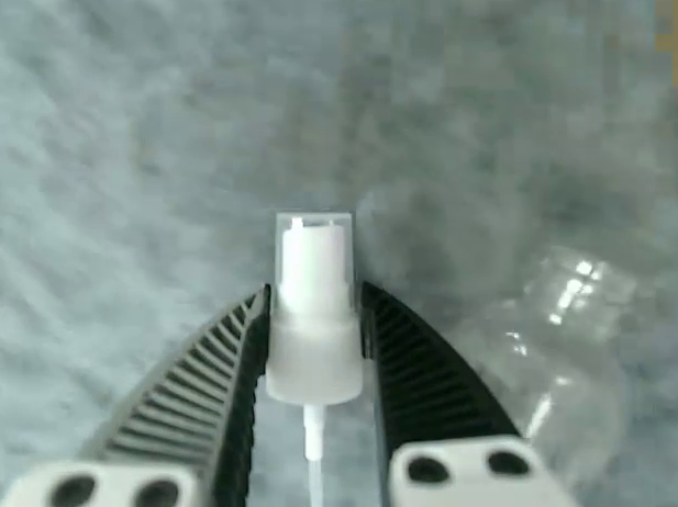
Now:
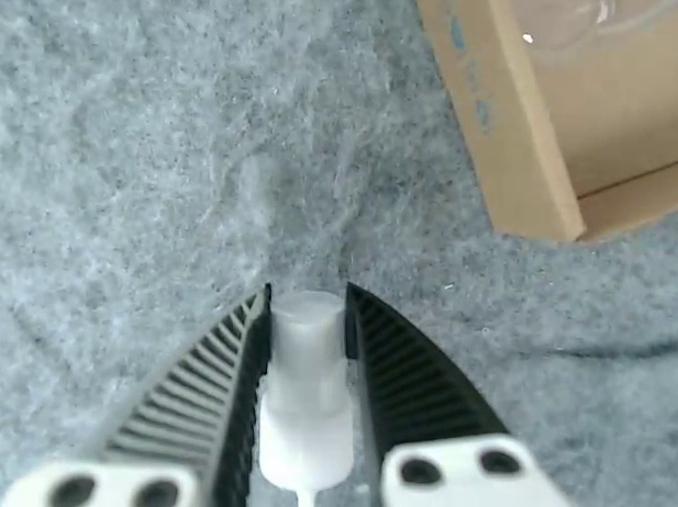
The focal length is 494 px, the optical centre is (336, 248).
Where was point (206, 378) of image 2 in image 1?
on the gripper
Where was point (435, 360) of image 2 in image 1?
on the gripper
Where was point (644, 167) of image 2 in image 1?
out of view
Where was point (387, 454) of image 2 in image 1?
on the gripper
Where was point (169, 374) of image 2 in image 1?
on the gripper
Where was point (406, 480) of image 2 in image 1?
on the gripper
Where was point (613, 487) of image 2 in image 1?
out of view
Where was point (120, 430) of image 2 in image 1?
on the gripper
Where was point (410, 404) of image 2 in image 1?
on the gripper
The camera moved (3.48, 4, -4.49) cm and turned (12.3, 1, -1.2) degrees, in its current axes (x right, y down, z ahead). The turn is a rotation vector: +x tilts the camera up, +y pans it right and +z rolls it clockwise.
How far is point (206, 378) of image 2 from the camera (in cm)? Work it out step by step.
In image 1: it moves with the camera, so can't triangulate
Estimated depth ≈ 9.8 cm
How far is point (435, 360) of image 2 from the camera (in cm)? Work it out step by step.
In image 1: it moves with the camera, so can't triangulate
Estimated depth ≈ 10.3 cm
